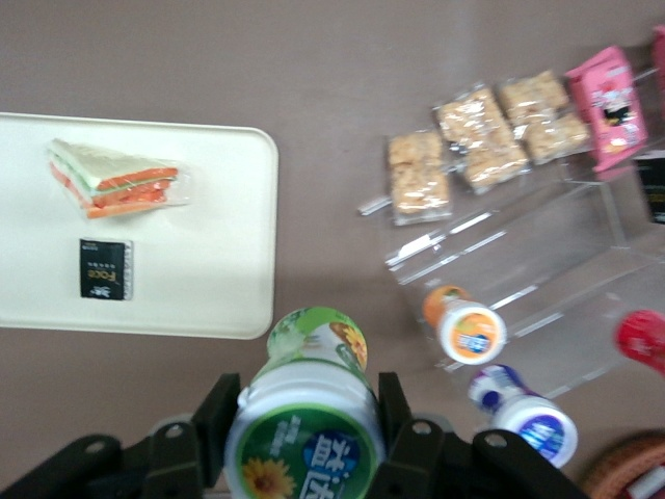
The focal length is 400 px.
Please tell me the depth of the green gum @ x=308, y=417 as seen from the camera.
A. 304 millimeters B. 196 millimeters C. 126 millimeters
C
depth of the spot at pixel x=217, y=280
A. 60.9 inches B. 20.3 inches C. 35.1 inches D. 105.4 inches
B
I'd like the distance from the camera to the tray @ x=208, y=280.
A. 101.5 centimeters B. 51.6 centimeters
B
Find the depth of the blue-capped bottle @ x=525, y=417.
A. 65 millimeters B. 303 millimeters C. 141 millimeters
B
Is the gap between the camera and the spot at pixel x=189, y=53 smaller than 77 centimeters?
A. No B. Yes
B
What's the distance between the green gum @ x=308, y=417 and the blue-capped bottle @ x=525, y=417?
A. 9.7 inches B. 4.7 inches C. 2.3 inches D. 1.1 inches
A
